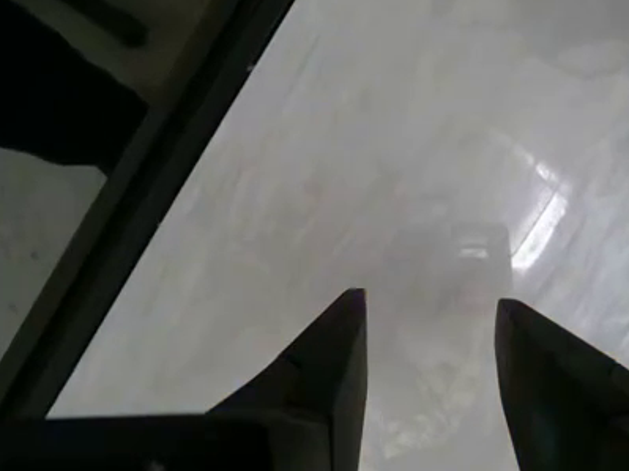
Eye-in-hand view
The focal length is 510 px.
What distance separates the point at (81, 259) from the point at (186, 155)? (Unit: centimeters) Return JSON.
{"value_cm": 5}
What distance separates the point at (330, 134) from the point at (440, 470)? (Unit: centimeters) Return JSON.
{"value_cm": 11}
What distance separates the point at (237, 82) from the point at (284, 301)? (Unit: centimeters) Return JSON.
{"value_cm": 7}
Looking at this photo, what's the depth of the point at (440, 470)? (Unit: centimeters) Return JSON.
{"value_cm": 16}
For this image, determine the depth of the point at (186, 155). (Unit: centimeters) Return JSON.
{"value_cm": 16}
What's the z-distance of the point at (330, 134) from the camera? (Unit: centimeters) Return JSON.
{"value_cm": 16}
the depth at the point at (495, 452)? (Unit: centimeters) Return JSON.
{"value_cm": 16}
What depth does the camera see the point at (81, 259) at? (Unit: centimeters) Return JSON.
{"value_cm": 17}
